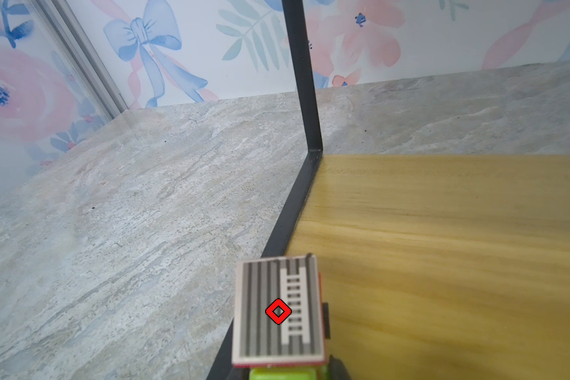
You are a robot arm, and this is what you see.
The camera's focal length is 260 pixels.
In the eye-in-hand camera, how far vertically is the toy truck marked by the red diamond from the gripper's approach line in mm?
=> up by 32 mm
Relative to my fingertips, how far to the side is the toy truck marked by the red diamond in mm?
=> left by 2 mm
